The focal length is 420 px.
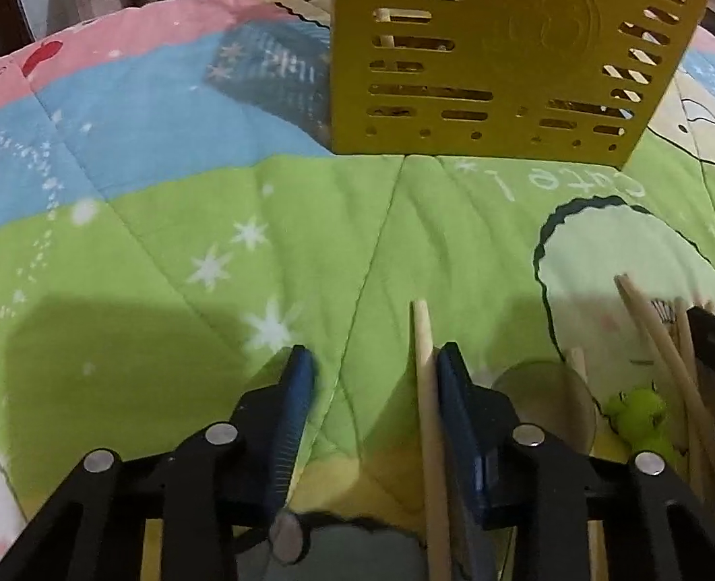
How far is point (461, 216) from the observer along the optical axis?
0.490 ft

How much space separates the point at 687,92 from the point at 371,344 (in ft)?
0.98

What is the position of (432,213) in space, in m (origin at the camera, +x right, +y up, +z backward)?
(0.027, 0.028, -0.150)

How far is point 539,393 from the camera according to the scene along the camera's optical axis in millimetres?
116

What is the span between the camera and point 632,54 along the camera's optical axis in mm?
122

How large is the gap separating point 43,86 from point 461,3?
25.3 centimetres

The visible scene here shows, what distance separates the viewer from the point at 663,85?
13.1 cm

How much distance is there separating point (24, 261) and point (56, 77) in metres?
0.15

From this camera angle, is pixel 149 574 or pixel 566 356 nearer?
pixel 149 574

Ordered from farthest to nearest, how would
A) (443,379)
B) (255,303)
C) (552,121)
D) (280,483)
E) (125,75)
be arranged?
(125,75) → (552,121) → (255,303) → (443,379) → (280,483)

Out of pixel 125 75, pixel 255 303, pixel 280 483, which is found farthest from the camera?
pixel 125 75

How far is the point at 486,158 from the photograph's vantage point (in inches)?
6.65

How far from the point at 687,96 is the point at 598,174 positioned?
15.5 cm

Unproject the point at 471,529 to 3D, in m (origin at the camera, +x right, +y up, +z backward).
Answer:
(0.030, -0.066, -0.098)

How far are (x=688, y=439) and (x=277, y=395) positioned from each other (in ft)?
0.46

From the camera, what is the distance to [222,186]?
0.502ft

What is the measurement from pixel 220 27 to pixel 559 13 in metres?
0.19

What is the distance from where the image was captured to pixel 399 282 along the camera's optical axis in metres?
0.14

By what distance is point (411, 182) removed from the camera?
0.518 feet

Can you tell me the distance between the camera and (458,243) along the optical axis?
0.469 feet

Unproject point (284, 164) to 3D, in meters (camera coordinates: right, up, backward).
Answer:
(-0.030, 0.050, -0.160)

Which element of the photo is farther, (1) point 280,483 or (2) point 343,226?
(2) point 343,226

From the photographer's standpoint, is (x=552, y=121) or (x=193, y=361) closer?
(x=193, y=361)
